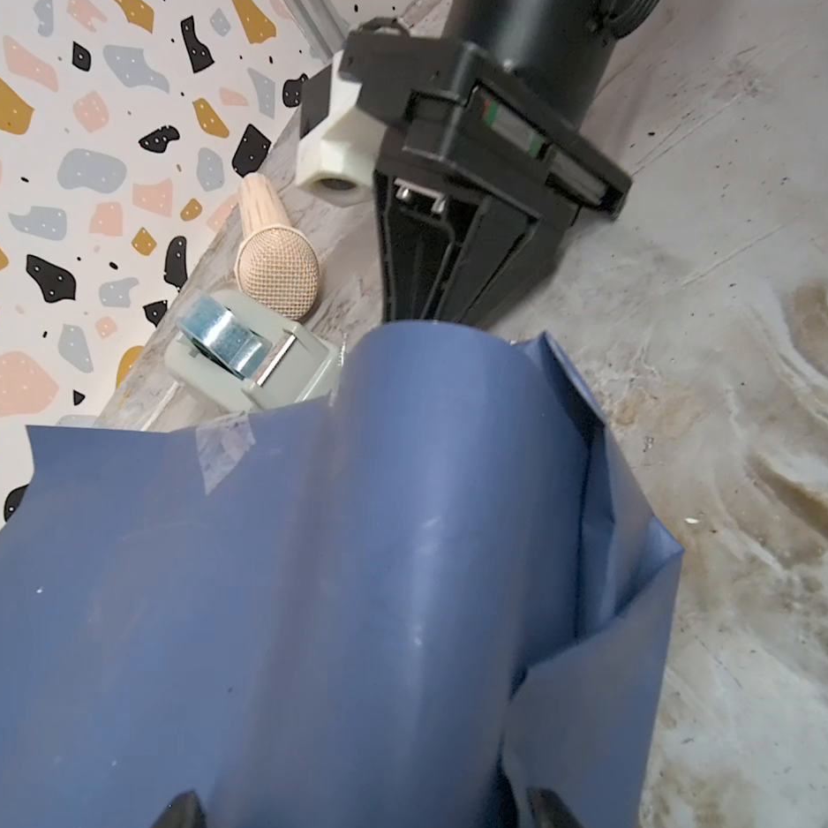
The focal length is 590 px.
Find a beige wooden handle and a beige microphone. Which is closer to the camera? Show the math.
Beige wooden handle: at (257, 199), depth ≈ 42.8 cm
Beige microphone: at (274, 269), depth ≈ 32.7 cm
Compare the depths: 32.7 < 42.8
Closer to the camera: beige microphone
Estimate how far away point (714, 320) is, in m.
0.182
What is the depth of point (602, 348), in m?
0.203
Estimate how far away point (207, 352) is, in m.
0.294
